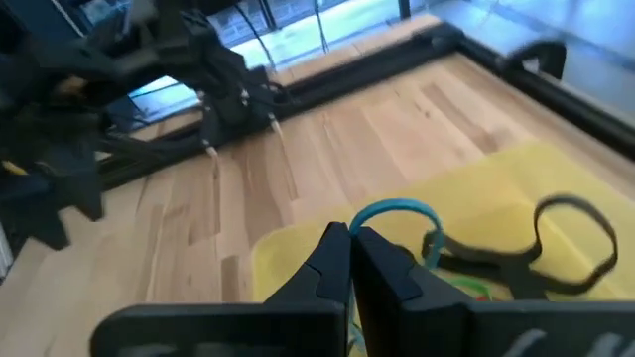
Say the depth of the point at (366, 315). The estimated depth of the point at (366, 315) from the camera is 82 millimetres.
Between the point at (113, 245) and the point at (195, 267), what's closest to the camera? Comparing the point at (113, 245) and the point at (195, 267), the smaller distance from the camera belongs to the point at (195, 267).
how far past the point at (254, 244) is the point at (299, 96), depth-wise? The distance from the camera to the point at (299, 96) exceeds that to the point at (254, 244) by 168 millimetres.
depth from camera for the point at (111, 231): Relative to the camera, the point at (111, 231) sits at a depth of 438 millimetres.
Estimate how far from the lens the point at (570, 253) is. The photo places the point at (570, 253) at a depth of 250 millimetres.
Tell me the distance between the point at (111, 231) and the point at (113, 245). The point at (111, 231) and the point at (113, 245) are 33 millimetres apart.
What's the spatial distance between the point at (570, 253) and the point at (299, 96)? The real-world distance between the point at (570, 253) and the point at (299, 96) is approximately 404 millimetres.
